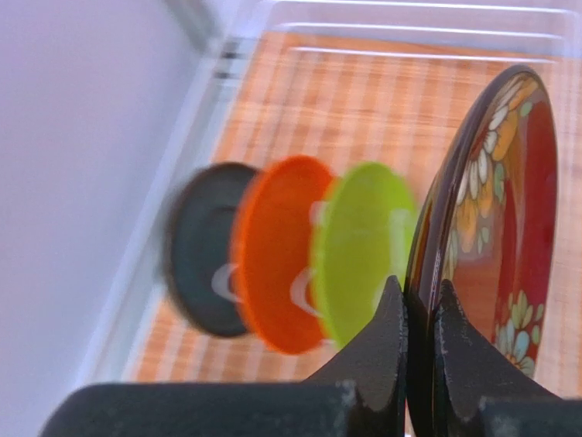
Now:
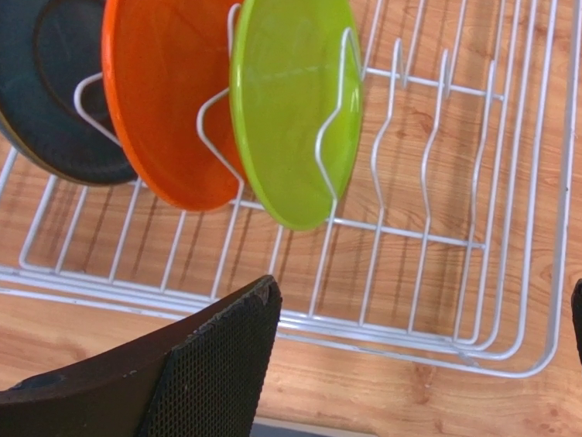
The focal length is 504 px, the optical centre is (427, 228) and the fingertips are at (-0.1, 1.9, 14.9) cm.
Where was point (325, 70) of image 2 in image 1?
[387, 231]
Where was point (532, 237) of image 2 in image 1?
[578, 354]
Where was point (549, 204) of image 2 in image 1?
out of view
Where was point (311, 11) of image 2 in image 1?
[378, 199]
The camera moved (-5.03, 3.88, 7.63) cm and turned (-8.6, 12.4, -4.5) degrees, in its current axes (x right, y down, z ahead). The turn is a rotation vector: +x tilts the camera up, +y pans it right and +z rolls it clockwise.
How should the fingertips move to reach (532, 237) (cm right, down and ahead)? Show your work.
Match in image 1: (578, 354)
Lens distortion: small
Corrected for the turn = (578, 354) rotated by (8.6, -12.4, 4.5) degrees = (456, 279)
Shift in x = 456 − 532 = -76 px
Pixels from centre = 456 − 427 = 29 px
Depth = (focal length × move right − pixels from centre × move ahead) ÷ shift = (504 × (-5.03) − 29 × 7.63) ÷ (-76) = (-2535.12 − 221.27) ÷ (-76) = -2756.39 ÷ (-76) = 36.3 cm
Right of the camera = (x − centre x) × depth ÷ focal length = (532 − 427) × 36.3 ÷ 504 = 7.6 cm
Down from the camera = (y − centre y) × depth ÷ focal length = (237 − 228) × 36.3 ÷ 504 = 0.6 cm
Offset = (right, down, depth) − fingertips = (7.6, 0.6, 36.3) − (-0.1, 1.9, 14.9) = (7.7, -1.3, 21.4) cm
Is that point where the fingertips would close? no
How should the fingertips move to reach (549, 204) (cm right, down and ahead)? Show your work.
Match in image 1: out of view, so can't triangulate
Depth by eye ≈ 37.2 cm
Right of the camera = (x − centre x) × depth ÷ focal length = (549 − 427) × 37.2 ÷ 504 = 9.0 cm
Down from the camera = (y − centre y) × depth ÷ focal length = (204 − 228) × 37.2 ÷ 504 = -1.8 cm
Offset = (right, down, depth) − fingertips = (9.0, -1.8, 37.2) − (-0.1, 1.9, 14.9) = (9.1, -3.7, 22.3) cm
Is that point where the fingertips would close? no
